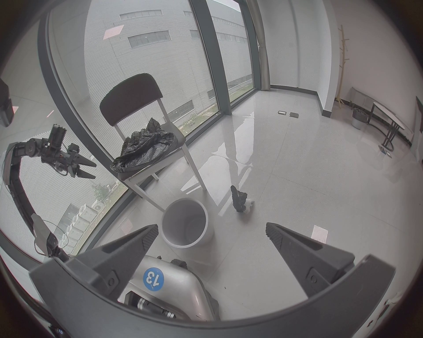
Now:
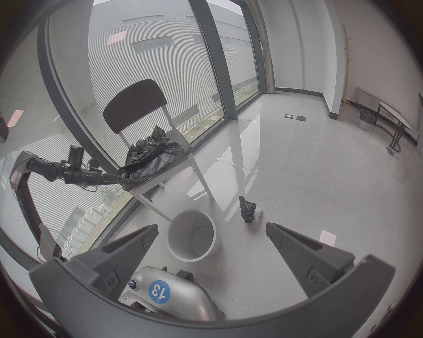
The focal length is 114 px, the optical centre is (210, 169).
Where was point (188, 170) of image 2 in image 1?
[182, 164]
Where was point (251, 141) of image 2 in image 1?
[244, 136]
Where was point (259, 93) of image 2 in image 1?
[254, 90]
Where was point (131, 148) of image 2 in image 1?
[126, 140]
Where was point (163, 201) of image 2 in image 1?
[156, 193]
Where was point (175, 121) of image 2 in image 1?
[170, 116]
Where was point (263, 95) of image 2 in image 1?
[258, 92]
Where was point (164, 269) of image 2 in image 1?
[159, 257]
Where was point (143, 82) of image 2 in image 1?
[139, 75]
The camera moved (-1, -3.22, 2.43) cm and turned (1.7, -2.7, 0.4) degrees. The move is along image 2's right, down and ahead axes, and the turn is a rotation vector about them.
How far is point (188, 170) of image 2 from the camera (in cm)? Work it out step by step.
Same point in image 1: (182, 164)
Lens distortion: small
With the camera's turn undone = (182, 164) rotated by (-1.7, 2.7, -0.4) degrees = (188, 168)
Shift in y = 168 − 170 = -2 px, too small to triangulate
Estimated depth ≈ 107.4 cm
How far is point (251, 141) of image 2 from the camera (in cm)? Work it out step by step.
Same point in image 1: (244, 136)
Lens distortion: small
With the camera's turn undone = (244, 136) rotated by (-1.7, 2.7, -0.4) degrees = (249, 139)
Shift in x = 249 − 251 = -2 px, too small to triangulate
Estimated depth ≈ 110.3 cm
